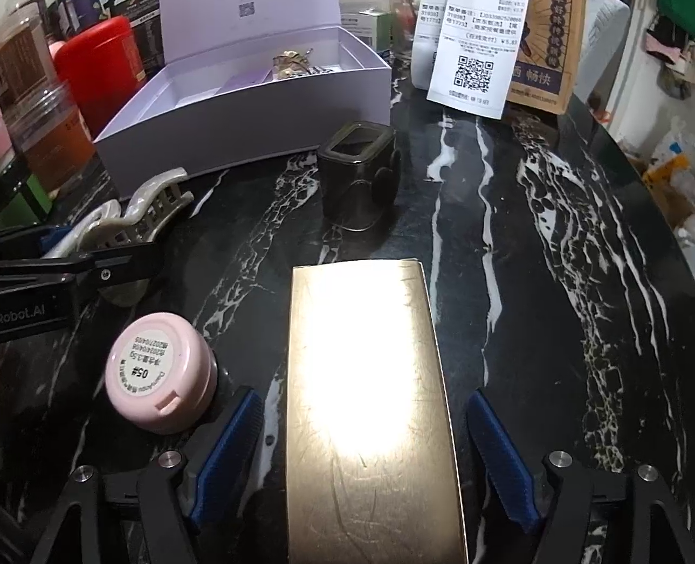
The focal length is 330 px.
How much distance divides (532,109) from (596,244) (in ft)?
0.68

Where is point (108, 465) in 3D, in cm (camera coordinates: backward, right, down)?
(-10.4, -11.1, 8.0)

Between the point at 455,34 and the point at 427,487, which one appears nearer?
the point at 427,487

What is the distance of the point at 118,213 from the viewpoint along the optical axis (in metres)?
0.16

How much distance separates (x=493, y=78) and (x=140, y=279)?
0.30 meters

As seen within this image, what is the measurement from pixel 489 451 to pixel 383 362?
0.04 metres

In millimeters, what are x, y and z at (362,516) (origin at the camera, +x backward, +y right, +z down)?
(-71, 3, 61)

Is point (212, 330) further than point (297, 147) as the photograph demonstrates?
No

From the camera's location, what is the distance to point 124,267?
0.13 meters

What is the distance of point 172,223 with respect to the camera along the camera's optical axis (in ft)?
0.64

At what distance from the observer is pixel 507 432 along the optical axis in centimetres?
7.9

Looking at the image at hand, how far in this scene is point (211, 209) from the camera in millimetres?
197

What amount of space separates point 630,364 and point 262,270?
7.62 inches

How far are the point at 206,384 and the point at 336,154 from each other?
115 mm

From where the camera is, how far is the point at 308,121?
0.690 ft

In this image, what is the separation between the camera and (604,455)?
0.307ft

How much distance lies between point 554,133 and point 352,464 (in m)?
0.32

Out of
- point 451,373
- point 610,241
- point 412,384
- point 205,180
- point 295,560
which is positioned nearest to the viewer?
point 295,560

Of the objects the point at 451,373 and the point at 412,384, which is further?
the point at 451,373

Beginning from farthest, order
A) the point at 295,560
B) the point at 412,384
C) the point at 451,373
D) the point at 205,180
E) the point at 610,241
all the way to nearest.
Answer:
1. the point at 205,180
2. the point at 610,241
3. the point at 451,373
4. the point at 412,384
5. the point at 295,560

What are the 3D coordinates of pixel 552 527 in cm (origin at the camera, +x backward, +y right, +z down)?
(-4.3, 4.1, 4.9)

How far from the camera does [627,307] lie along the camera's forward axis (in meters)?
0.14

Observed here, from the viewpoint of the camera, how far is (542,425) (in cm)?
10.7
